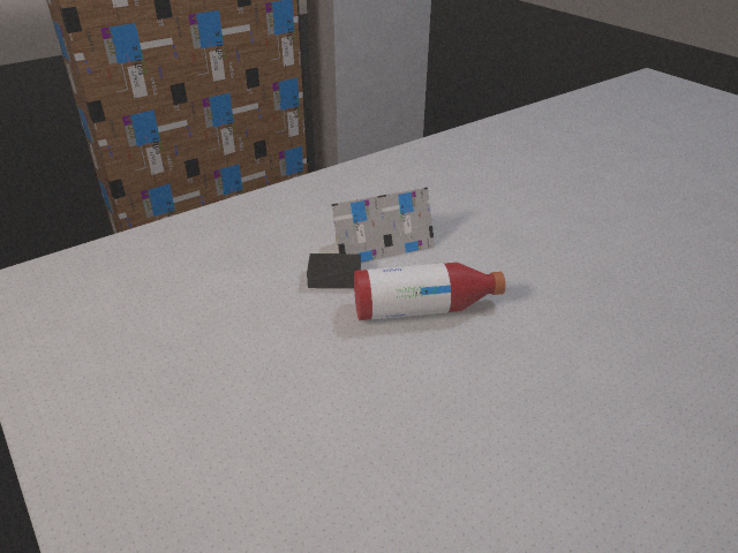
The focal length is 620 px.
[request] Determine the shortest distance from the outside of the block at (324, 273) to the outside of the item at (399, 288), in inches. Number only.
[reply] 0.9
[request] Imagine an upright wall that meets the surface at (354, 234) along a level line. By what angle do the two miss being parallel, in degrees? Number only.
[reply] 25
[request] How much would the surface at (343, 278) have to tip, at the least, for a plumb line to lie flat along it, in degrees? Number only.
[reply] 2
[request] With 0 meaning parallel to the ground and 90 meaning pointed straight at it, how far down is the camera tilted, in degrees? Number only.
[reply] 37
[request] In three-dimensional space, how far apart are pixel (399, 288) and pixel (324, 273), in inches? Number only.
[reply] 4.9
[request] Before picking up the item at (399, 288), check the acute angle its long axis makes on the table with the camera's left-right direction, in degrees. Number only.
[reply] 8
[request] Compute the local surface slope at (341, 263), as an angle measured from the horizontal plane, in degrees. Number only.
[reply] 0
